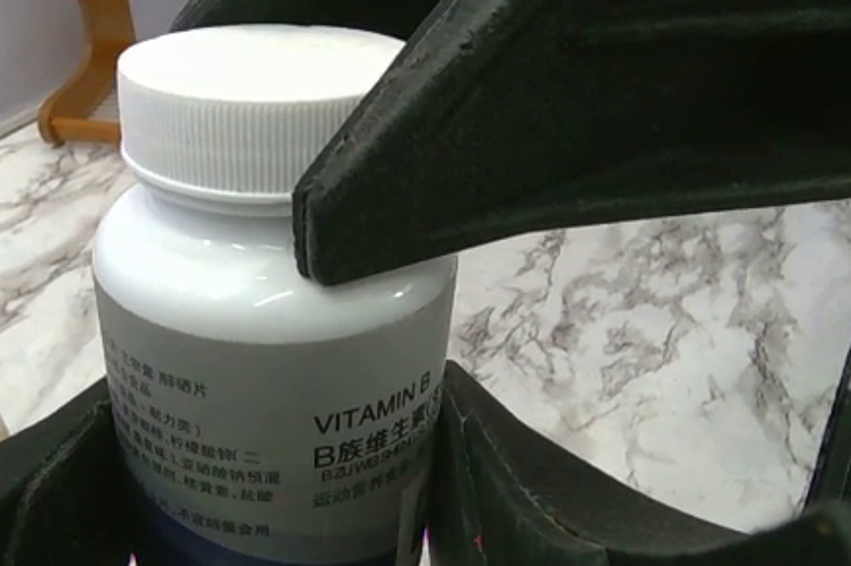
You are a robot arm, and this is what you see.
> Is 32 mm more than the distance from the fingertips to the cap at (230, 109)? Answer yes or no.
no
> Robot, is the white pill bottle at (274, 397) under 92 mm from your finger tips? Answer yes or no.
yes
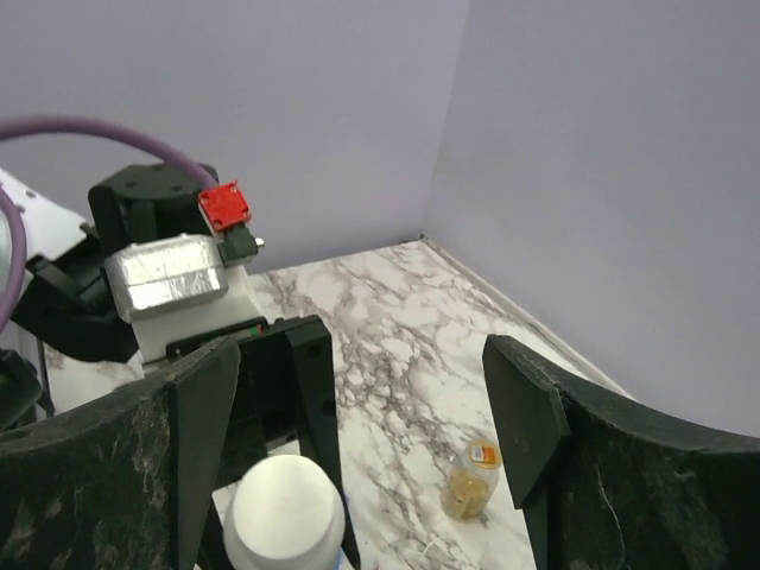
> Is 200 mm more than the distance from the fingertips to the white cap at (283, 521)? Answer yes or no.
yes
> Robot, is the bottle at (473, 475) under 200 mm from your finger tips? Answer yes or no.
no
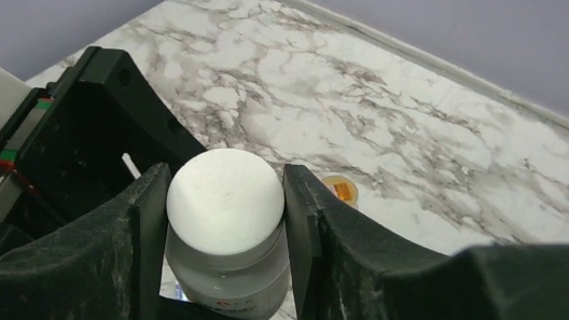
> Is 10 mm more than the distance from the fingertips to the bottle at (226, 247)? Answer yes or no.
no
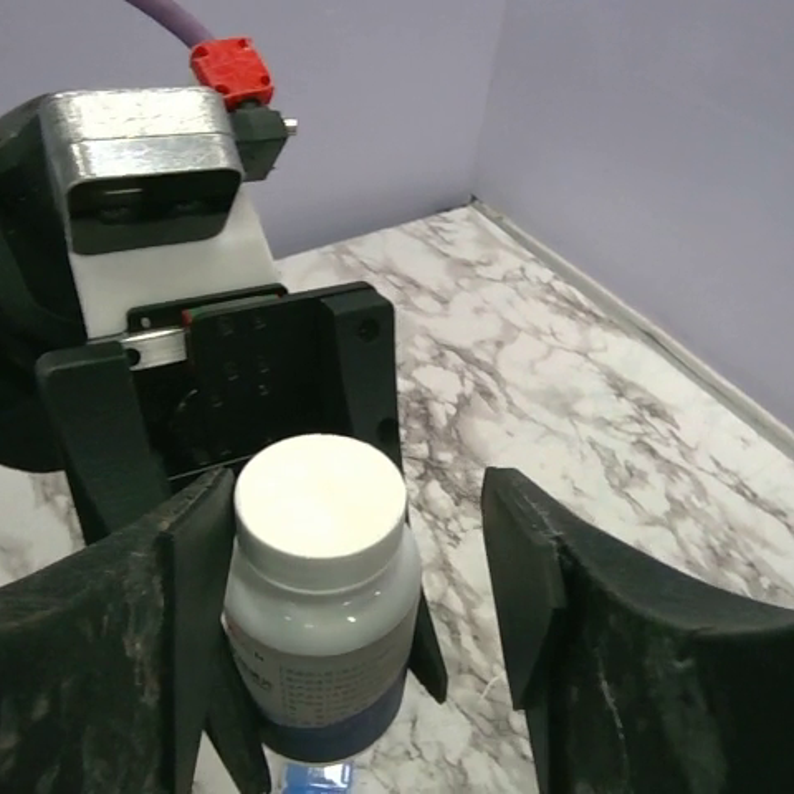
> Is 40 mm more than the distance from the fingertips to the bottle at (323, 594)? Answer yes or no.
yes
